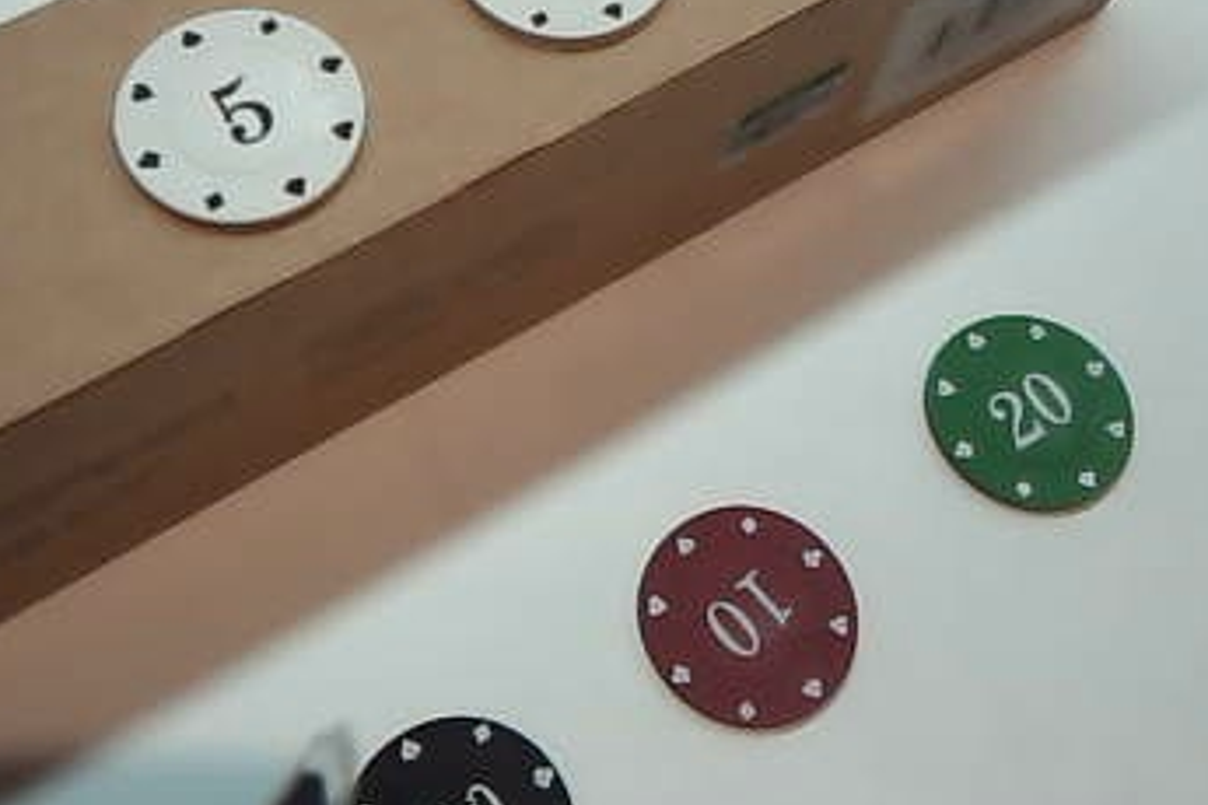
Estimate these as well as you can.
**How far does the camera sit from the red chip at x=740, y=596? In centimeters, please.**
28.1 centimeters

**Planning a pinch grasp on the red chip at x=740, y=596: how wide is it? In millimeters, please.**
38 millimeters

